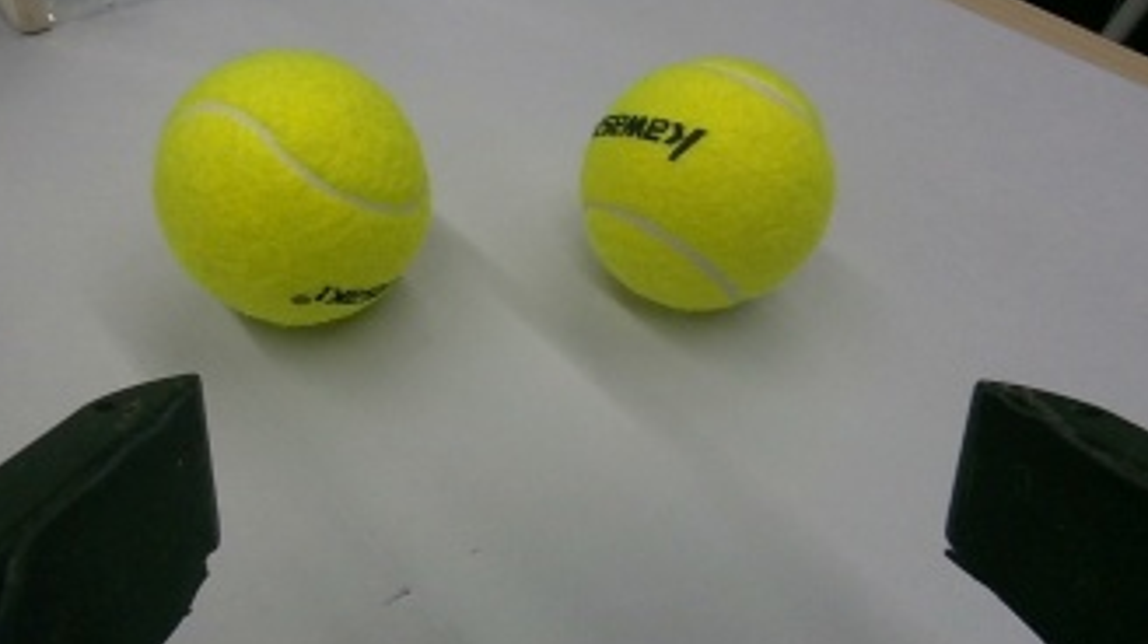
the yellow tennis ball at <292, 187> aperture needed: 2.4 in
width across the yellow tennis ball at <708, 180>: 2.4 in
